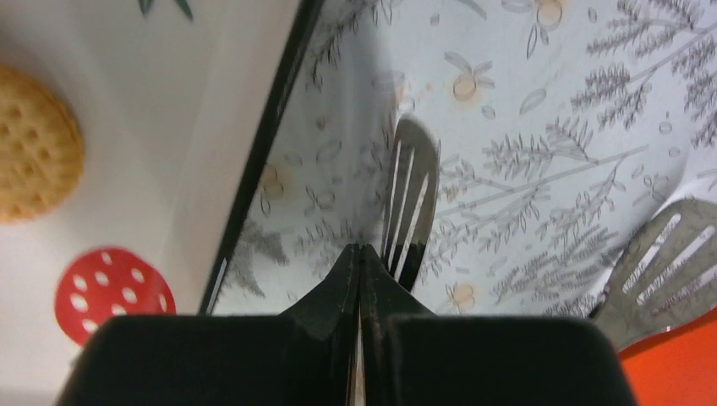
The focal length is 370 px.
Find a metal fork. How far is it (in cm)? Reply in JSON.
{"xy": [412, 189], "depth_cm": 14.5}
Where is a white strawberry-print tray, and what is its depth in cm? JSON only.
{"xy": [157, 68], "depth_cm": 10.8}
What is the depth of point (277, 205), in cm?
13.6
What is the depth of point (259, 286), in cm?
15.0
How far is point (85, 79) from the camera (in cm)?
10.6
